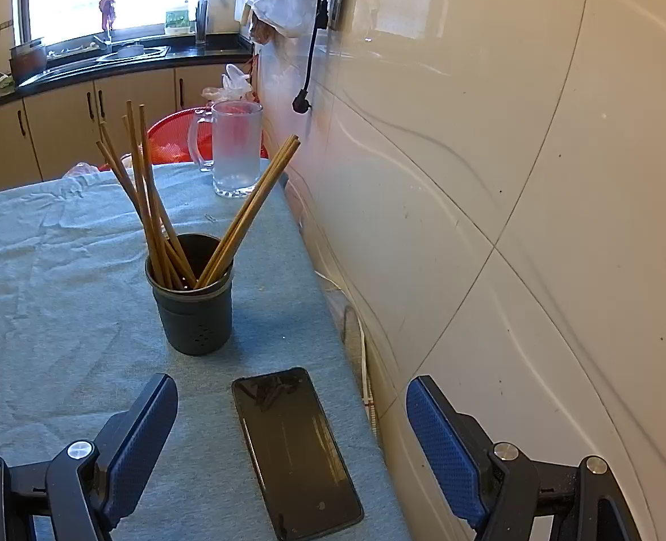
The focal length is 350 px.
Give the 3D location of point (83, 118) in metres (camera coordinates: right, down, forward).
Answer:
(-1.085, -0.706, 1.155)

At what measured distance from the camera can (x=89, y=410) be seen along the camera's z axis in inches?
10.17

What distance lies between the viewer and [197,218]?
50.0 cm

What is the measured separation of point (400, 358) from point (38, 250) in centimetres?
57.7

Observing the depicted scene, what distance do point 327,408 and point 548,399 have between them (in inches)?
8.35

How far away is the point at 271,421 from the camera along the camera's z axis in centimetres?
29.4

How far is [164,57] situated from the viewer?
3.922ft

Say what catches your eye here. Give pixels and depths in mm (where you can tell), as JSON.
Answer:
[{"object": "blue cloth", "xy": [30, 301], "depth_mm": 322}, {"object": "black phone", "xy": [298, 450], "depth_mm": 279}, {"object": "dark grey holder", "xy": [194, 306], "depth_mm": 283}, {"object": "glass mug", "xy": [233, 148]}, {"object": "tiled wall", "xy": [496, 175], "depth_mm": 295}]

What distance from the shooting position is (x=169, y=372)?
314mm

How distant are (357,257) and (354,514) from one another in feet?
1.420

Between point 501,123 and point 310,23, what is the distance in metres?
0.514

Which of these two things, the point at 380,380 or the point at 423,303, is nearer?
the point at 423,303

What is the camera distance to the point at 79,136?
1.198 metres

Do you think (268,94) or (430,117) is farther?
(268,94)

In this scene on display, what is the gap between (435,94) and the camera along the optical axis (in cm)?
35.1

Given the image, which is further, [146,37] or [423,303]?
[146,37]

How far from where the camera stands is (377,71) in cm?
45.3

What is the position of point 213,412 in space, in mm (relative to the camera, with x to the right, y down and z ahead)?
(-110, 134, 296)
